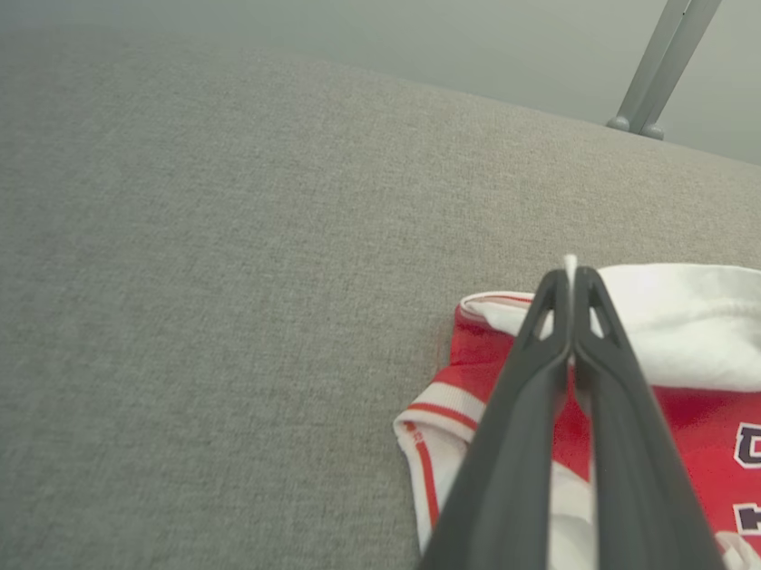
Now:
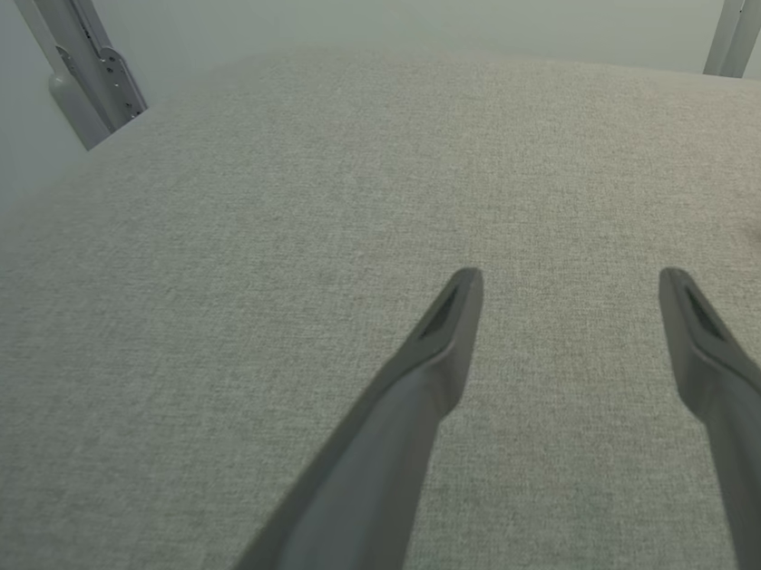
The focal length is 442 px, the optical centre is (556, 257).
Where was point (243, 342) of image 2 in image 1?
out of view
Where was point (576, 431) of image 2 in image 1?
out of view
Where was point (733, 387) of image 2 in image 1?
on the gripper
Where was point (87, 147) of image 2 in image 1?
out of view
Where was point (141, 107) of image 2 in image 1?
out of view
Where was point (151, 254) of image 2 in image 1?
out of view
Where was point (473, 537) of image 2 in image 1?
out of view
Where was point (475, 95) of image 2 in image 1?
[312, 162]
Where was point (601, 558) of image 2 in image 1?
out of view
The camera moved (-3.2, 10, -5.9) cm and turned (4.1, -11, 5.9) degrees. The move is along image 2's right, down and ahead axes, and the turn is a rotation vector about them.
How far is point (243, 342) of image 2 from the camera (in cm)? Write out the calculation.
Same point in image 1: out of view, so can't triangulate
Depth ≈ 17.3 cm
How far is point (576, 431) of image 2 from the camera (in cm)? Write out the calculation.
Same point in image 1: out of view, so can't triangulate
Depth ≈ 16.4 cm
